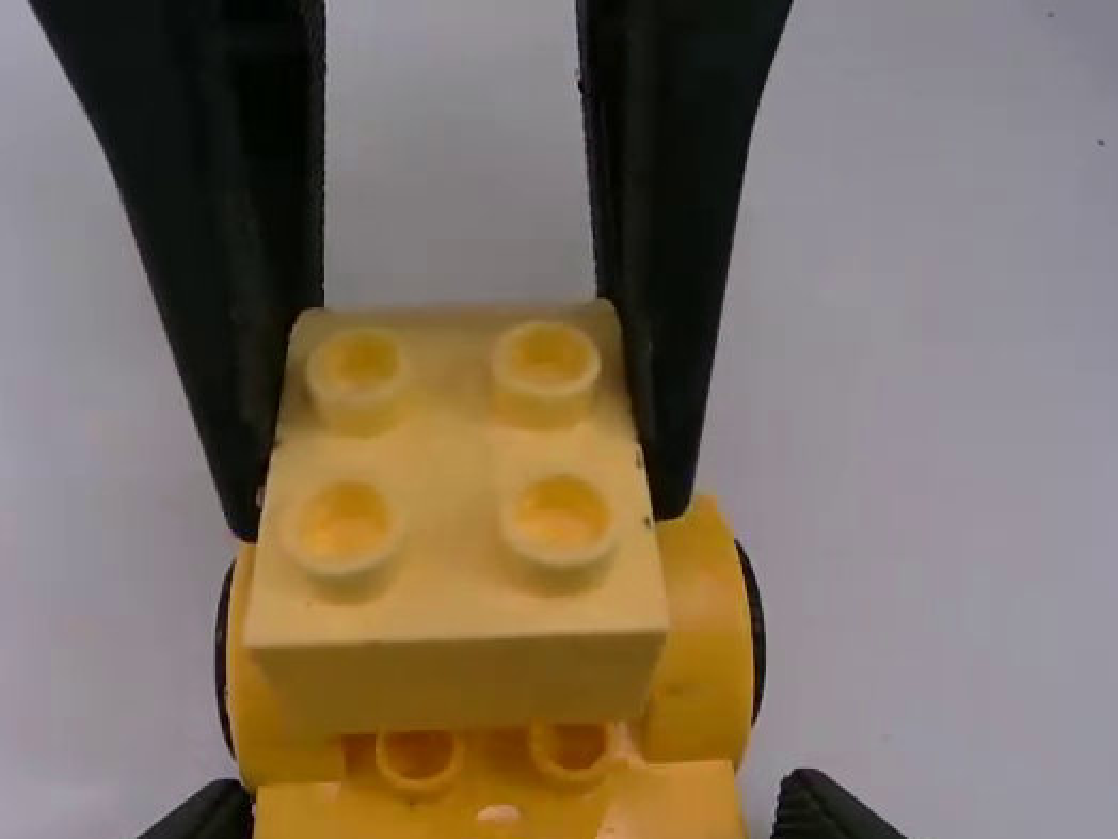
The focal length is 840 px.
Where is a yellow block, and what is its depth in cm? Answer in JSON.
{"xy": [464, 620], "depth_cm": 6.3}
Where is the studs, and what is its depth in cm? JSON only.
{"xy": [417, 761], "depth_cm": 8.3}
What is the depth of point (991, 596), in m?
0.124
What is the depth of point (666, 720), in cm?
8.5
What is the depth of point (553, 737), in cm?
8.3
